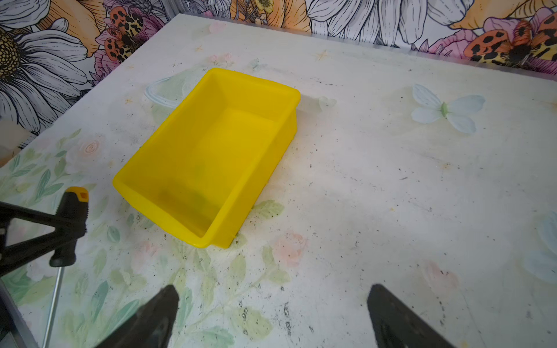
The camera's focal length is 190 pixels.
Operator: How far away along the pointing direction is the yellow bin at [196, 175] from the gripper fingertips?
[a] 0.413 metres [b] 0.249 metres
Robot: b
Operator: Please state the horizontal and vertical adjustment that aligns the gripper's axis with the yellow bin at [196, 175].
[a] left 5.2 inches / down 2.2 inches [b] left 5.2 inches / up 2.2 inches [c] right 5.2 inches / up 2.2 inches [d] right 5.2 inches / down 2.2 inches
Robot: a
